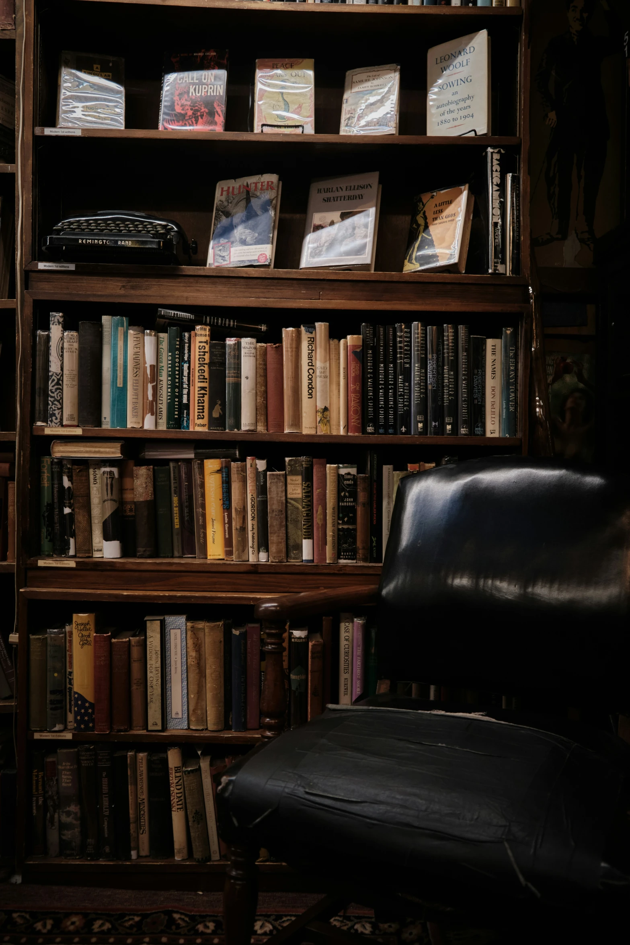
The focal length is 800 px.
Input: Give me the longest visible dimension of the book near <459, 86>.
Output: 0.20 metres.
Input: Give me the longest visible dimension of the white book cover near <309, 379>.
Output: 0.21 metres.
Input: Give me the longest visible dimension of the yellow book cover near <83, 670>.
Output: 0.23 metres.
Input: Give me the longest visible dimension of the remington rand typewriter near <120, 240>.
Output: 0.29 metres.
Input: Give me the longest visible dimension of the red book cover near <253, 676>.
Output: 0.20 metres.
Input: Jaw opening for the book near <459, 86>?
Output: 0.12 metres.
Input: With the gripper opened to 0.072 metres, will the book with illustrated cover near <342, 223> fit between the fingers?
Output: No.
